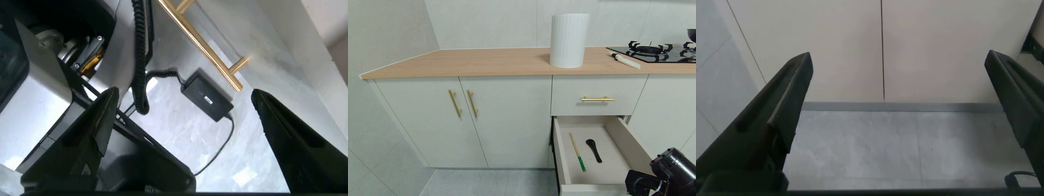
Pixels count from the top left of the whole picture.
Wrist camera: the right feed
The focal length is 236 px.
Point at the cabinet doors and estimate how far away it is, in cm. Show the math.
Location: (884, 10)
Edges: (883, 20), (1033, 20)
Apparent span = 1033 - 883 = 150 px
Physical span ≈ 40.5 cm
Distance from the camera = focal length · physical span / apparent span = 236 · 40.5 / 150 = 63.7 cm
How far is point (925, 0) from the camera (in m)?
0.60
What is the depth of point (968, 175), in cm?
78.7
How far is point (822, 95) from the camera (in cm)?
84.3
